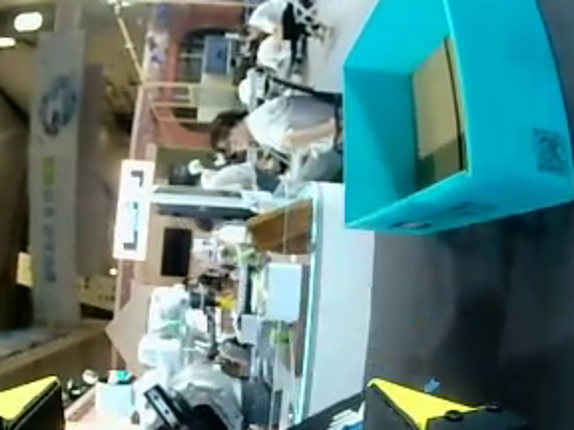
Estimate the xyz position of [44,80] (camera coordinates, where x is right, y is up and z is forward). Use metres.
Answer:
(-3.740, 2.213, 5.609)

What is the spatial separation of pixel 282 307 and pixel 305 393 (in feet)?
1.005

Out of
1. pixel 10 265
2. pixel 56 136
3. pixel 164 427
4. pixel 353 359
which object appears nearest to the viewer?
pixel 164 427

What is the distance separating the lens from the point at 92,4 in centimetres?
528.5

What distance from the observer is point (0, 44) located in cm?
522.4

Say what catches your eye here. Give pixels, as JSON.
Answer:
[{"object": "shoebox", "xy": [457, 104]}]

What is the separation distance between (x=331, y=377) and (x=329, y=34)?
145.25 inches

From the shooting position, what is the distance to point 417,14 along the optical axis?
546mm

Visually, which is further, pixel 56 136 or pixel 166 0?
pixel 56 136

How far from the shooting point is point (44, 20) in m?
5.249

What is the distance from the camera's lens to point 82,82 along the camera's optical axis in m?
5.716

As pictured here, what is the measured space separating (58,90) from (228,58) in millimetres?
2729

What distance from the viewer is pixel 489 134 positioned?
1.077ft

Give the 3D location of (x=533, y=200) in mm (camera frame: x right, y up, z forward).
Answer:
(252, 18, 374)

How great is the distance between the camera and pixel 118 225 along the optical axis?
652.7cm

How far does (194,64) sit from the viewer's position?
629.4 centimetres

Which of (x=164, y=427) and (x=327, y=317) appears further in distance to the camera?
(x=327, y=317)

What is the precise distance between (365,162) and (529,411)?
0.463 m
